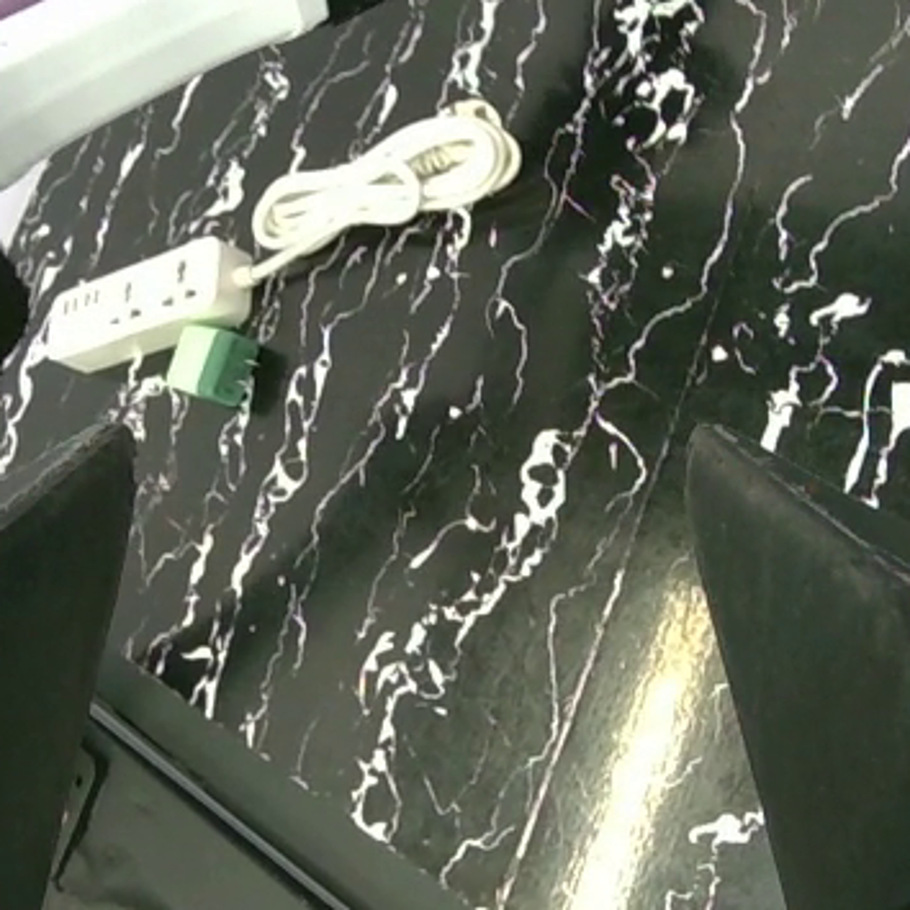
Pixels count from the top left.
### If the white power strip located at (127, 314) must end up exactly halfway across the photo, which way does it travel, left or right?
right

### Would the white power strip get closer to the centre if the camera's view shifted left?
yes

